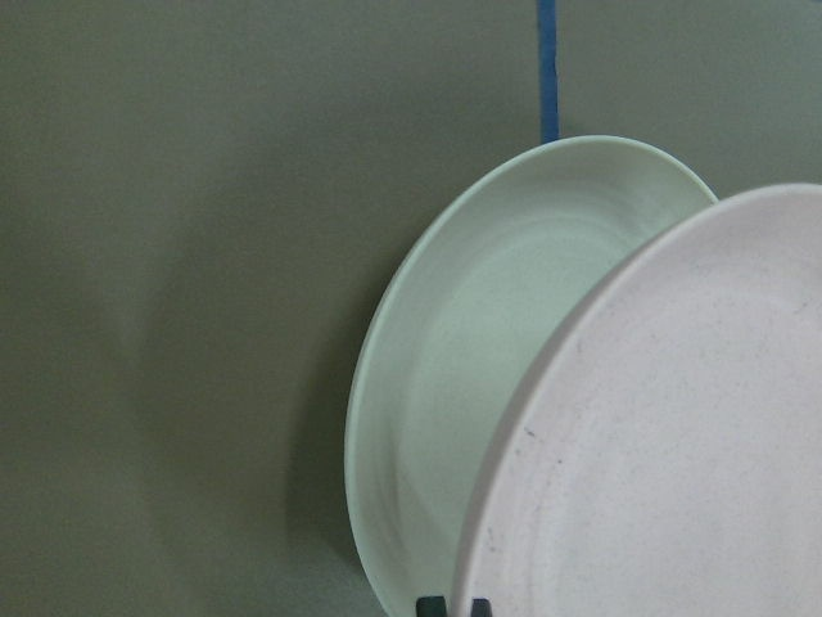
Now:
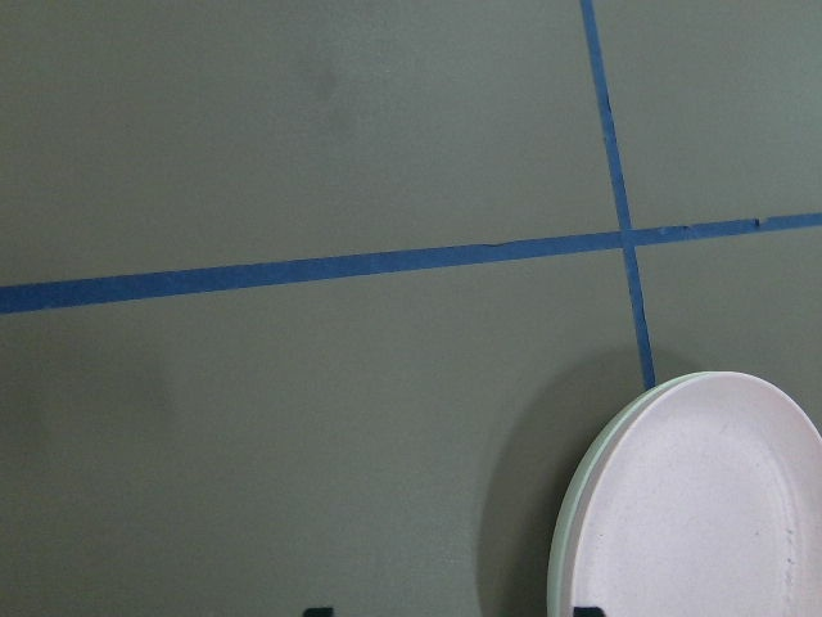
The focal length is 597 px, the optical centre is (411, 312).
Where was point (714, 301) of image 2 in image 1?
[655, 65]
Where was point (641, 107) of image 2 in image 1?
out of view
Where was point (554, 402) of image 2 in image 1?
[397, 161]
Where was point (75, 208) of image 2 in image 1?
out of view
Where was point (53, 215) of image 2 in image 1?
out of view
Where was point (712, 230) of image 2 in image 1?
out of view
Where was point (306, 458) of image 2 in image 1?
out of view
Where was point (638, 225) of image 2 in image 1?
out of view
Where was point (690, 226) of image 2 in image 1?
out of view
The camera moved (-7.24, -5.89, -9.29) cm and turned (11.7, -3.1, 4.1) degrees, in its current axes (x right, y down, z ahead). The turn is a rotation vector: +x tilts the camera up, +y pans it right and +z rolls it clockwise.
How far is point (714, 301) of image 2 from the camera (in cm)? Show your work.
In image 1: (655, 65)
Lens distortion: small
Corrected for the turn = (655, 65) rotated by (-11.7, 3.1, -4.1) degrees = (663, 178)
Parallax in y = 178 − 301 = -123 px
Pixels from centre = 178 − 312 = -134 px
Depth = (focal length × move down − pixels from centre × move ahead) ÷ parallax = (597 × (-5.89) − (-134) × (-9.29)) ÷ (-123) = (-3516.33 − 1244.86) ÷ (-123) = -4761.19 ÷ (-123) = 38.7 cm
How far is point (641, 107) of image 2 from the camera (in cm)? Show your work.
In image 1: out of view, so can't triangulate
Depth ≈ 37.0 cm
